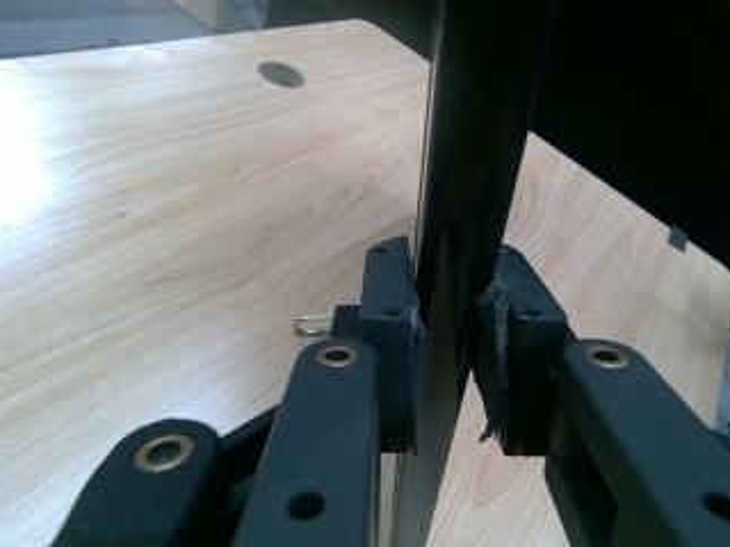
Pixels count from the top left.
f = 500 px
[request] Can you tell how far the spot at pixel (49, 290) is from the camera?
a. 0.28 m b. 0.97 m c. 0.42 m d. 0.64 m
[reply] a
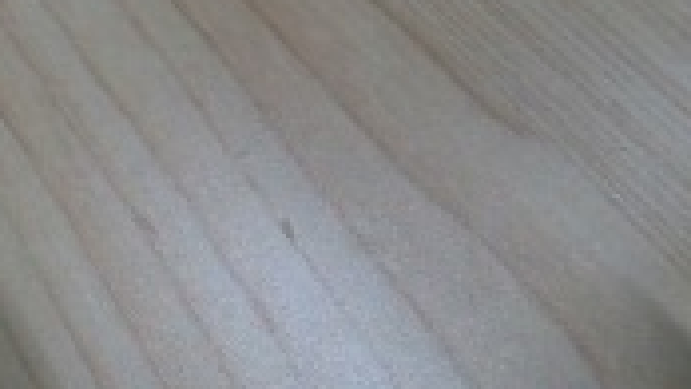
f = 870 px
[request] Can you tell how far the spot at pixel (105, 9) is from the camera?
a. 0.05 m b. 0.12 m c. 0.08 m d. 0.18 m
[reply] b
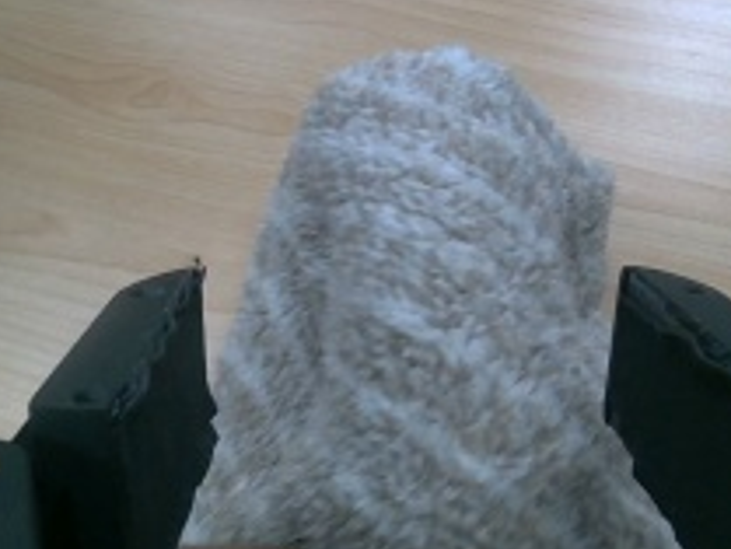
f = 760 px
[request] Can you tell how far the spot at pixel (473, 326) is from the camera?
a. 0.11 m b. 0.06 m
[reply] a
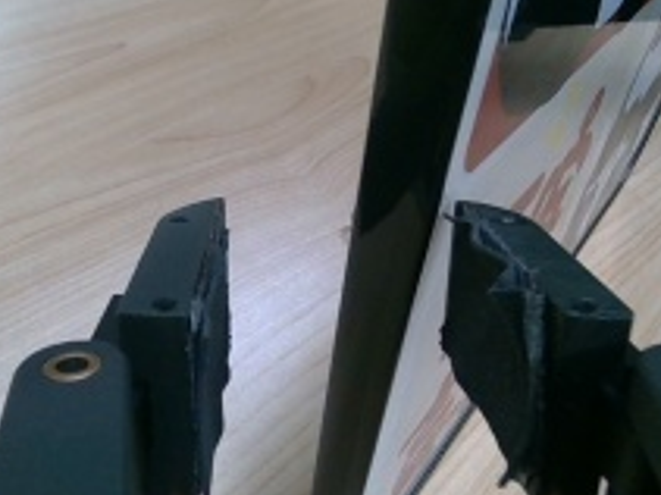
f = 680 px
[request] Can you tell how far the spot at pixel (405, 220) is from the camera?
a. 0.05 m b. 0.07 m c. 0.03 m d. 0.10 m
[reply] d
